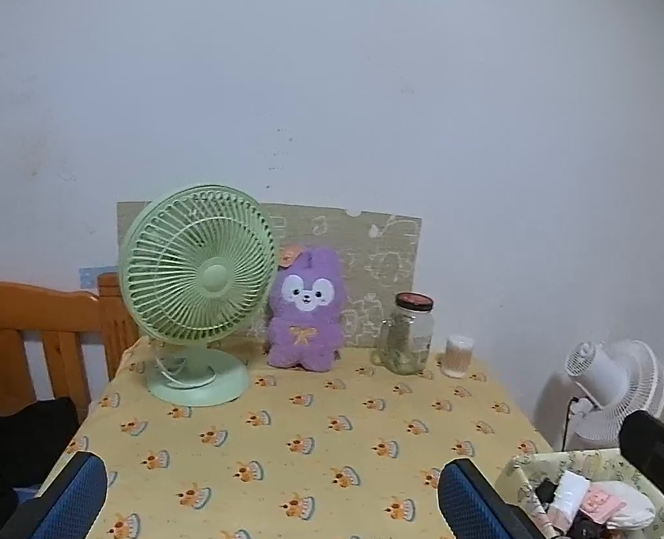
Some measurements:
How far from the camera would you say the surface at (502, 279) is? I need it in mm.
838 mm

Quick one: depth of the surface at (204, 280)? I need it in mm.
466 mm

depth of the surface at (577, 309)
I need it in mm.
884 mm

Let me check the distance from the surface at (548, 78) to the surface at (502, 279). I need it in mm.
489 mm

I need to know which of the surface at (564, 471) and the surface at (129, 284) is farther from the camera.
The surface at (129, 284)

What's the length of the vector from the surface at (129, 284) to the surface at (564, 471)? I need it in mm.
547 mm

